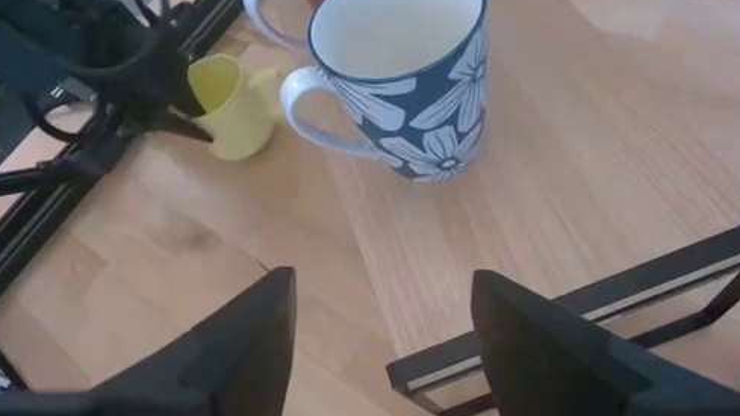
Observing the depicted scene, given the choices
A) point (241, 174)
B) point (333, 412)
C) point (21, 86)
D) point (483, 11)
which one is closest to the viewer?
point (483, 11)

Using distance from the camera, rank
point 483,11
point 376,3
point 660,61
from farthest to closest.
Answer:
point 660,61
point 376,3
point 483,11

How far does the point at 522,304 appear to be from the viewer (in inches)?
3.36

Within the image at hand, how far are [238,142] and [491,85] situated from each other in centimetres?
29.9

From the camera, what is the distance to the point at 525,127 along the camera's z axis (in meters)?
0.305

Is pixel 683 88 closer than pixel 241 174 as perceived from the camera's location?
Yes

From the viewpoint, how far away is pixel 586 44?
12.67 inches

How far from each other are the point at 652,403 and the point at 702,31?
1.729 ft

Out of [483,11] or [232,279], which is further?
[232,279]

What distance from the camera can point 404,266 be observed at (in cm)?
28.4

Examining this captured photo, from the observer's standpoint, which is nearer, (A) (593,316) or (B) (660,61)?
(A) (593,316)

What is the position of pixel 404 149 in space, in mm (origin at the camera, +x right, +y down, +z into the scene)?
(18, -31, 261)

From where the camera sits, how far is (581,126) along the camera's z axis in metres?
0.295

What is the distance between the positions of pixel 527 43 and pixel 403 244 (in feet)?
0.542

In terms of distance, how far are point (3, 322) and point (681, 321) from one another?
681mm

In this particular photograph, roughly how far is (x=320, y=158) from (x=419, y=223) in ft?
0.842

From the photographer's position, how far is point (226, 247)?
50.8cm

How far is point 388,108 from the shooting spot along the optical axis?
227mm

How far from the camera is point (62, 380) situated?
49.0cm

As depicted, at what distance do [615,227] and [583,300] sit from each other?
63 millimetres

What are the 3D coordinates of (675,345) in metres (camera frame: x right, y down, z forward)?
(0.217, 0.098, 0.357)

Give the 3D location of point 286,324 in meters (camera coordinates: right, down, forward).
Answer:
(-0.015, 0.021, 0.086)

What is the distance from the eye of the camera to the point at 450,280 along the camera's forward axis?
273 millimetres
